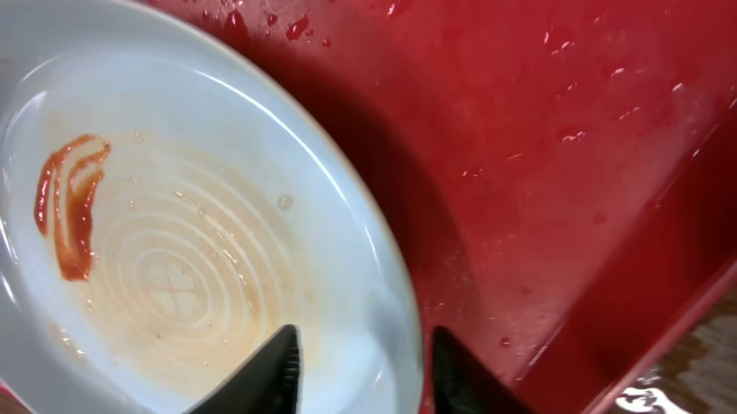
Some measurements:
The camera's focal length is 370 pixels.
Could you estimate how far the point at <500, 102> is from the camera? Answer in a sentence.
Answer: The estimated depth of the point at <500, 102> from the camera is 88 millimetres.
Report the depth value at the point at <439, 161>. Answer in a sentence.
Answer: The range from the camera to the point at <439, 161> is 97 millimetres.
Judging from the image, how far is the point at <500, 102> from the point at <323, 145>? Answer in a sentence.
Answer: The estimated distance from the point at <323, 145> to the point at <500, 102> is 44 millimetres.
distance camera the point at <323, 145>
Answer in a sentence.
Answer: The range from the camera to the point at <323, 145> is 94 millimetres.
What's the z-distance of the point at <579, 311> from the camera? Answer in a sentence.
Answer: From where the picture was taken, the point at <579, 311> is about 101 millimetres away.
